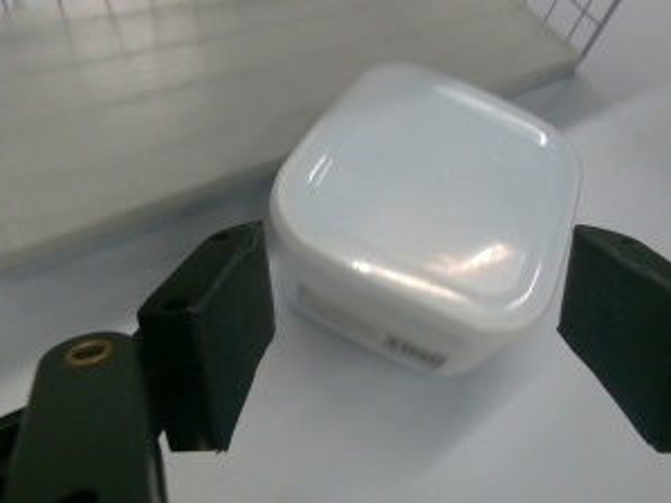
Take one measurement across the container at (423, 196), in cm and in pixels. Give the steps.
True size ≈ 13.1 cm
Opposite edges: (364, 345), (483, 91)
Size in pixels = √((483 - 364)² + (345 - 91)²) = 280 px
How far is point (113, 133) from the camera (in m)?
0.23
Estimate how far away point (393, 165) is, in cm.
19.6
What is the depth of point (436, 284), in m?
0.17
